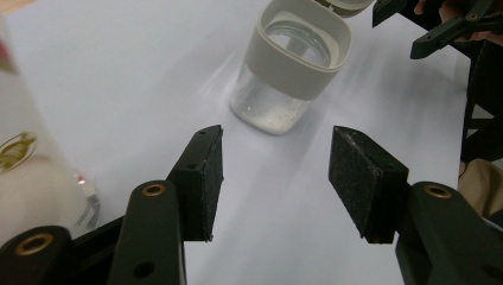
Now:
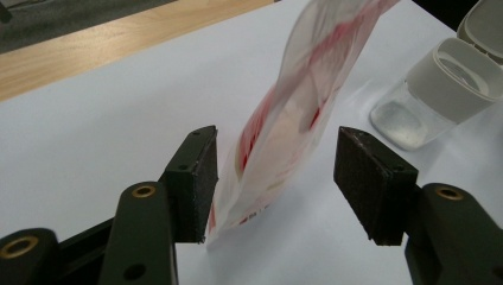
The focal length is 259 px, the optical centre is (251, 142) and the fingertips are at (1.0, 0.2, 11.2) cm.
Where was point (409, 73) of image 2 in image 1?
[247, 52]
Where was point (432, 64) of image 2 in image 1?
[262, 42]
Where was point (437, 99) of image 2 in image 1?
[278, 78]
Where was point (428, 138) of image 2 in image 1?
[292, 119]
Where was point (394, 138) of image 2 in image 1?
[259, 124]
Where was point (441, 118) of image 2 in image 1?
[293, 98]
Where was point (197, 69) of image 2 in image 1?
out of view
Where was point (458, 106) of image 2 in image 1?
[305, 82]
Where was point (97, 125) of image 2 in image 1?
out of view
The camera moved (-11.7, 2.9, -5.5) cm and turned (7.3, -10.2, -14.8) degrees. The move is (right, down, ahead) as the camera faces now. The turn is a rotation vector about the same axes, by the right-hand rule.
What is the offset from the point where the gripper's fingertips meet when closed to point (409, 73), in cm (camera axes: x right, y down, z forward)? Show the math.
Same point in image 1: (247, 52)
Lens distortion: small
Corrected for the turn = (247, 52) rotated by (-7.3, 10.2, 14.8) degrees = (311, 94)
Shift in x = 311 − 409 = -98 px
Pixels from centre = 311 − 251 = 60 px
Depth = (focal length × move right − pixels from centre × move ahead) / shift = (259 × (-11.7) − 60 × (-5.5)) / (-98) = (-3030.3 − (-330)) / (-98) = -2700.3 / (-98) = 27.6 cm
Right of the camera ≈ 17.1 cm
Down from the camera ≈ -7.5 cm
Offset = (right, down, depth) − fingertips = (17.1, -7.5, 27.6) − (1.0, 0.2, 11.2) = (16.1, -7.7, 16.4) cm
Between the fingers? no
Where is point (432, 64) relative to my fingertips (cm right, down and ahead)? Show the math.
Same point in image 1: (262, 42)
Lens distortion: small
Corrected for the turn = (262, 42) rotated by (-7.3, 10.2, 14.8) degrees = (328, 87)
Shift in x = 328 − 432 = -104 px
Pixels from centre = 328 − 251 = 77 px
Depth = (focal length × move right − pixels from centre × move ahead) / shift = (259 × (-11.7) − 77 × (-5.5)) / (-104) = (-3030.3 − (-423.5)) / (-104) = -2606.8 / (-104) = 25.1 cm
Right of the camera ≈ 17.8 cm
Down from the camera ≈ -7.7 cm
Offset = (right, down, depth) − fingertips = (17.8, -7.7, 25.1) − (1.0, 0.2, 11.2) = (16.8, -7.9, 13.9) cm
Between the fingers? no
